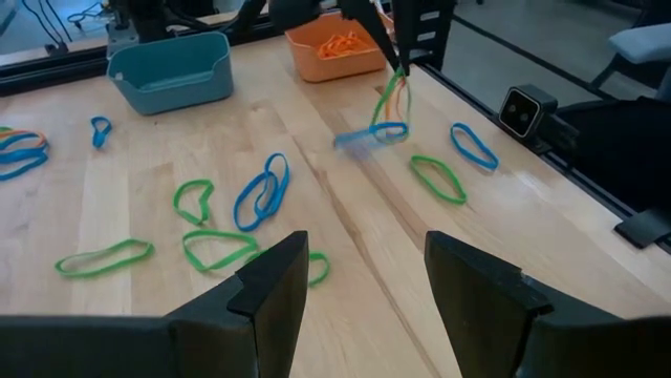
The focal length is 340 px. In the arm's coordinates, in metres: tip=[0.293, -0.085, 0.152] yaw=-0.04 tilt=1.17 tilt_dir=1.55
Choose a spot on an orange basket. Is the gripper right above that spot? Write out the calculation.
Orange basket: at (318, 69)
Where the gripper would land: below the image
Offset right in the image ≈ -0.046 m
Offset up in the image ≈ 0.401 m
Image right, in the arm's axes = (cos(yaw), sin(yaw)) = (cos(-0.04), sin(-0.04)) = (0.999, -0.040)
Image up, in the arm's axes = (-sin(yaw), cos(yaw)) = (0.040, 0.999)
Move = offset right × image right + offset up × image up = -0.046 × (0.999, -0.040) + 0.401 × (0.040, 0.999) = (-0.030, 0.402) m
Target = tip + move = (0.293, -0.085) + (-0.030, 0.402) = (0.263, 0.317) m
Length of the move = √((-0.030)² + 0.402²) = 0.403 m
Lined up (within 0.02 m)? 0.403 ≥ 0.02, so no
